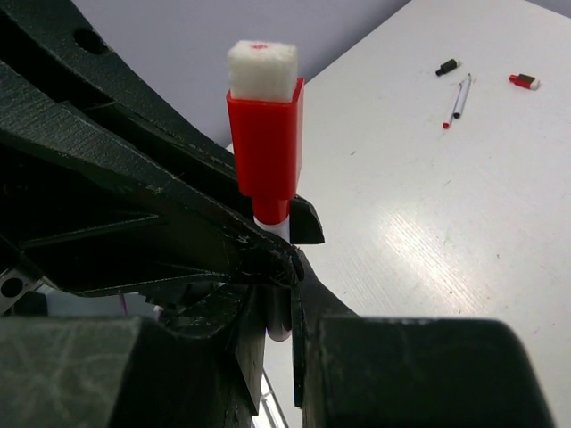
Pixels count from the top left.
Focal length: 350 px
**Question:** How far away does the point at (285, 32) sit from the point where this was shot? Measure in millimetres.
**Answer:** 665 millimetres

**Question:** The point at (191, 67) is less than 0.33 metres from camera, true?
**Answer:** No

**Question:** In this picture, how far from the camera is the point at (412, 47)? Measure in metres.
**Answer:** 0.652 metres

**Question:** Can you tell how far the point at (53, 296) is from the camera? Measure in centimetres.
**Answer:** 79.4 centimetres

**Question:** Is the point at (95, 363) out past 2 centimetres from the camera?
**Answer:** Yes

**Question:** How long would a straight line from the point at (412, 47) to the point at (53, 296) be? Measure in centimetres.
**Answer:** 93.1 centimetres

